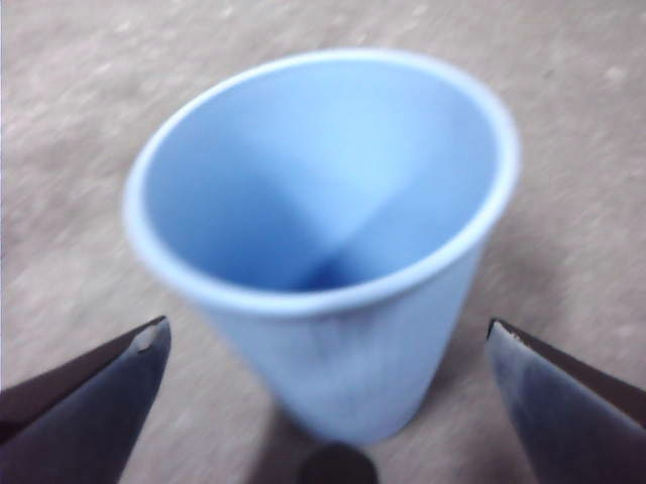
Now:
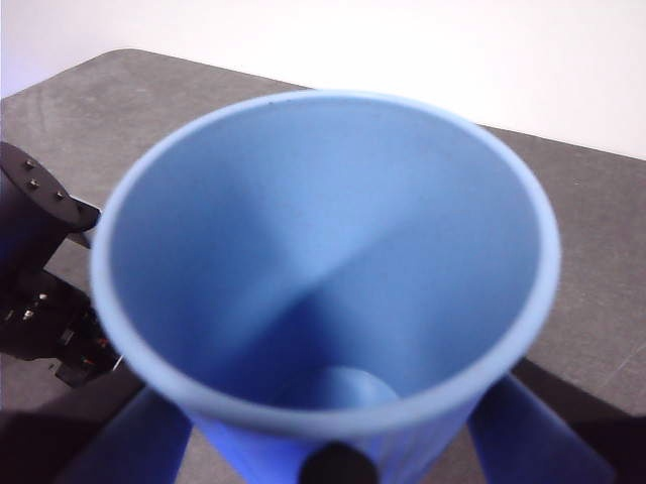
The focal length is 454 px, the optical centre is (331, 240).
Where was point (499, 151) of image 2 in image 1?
moved
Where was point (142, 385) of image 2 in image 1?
on the gripper
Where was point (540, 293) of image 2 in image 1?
moved
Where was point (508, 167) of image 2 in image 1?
moved
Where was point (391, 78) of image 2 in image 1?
out of view
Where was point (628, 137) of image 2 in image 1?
out of view
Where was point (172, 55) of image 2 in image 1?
out of view
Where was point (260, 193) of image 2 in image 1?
moved
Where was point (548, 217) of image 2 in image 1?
moved
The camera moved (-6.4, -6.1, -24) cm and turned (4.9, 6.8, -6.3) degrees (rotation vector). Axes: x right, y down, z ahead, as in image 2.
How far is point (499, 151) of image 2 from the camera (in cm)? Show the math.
Same point in image 1: it moved, so can't triangulate
Depth ≈ 8.5 cm
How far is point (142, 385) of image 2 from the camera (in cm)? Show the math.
Same point in image 1: it moves with the camera, so can't triangulate
Depth ≈ 8.1 cm
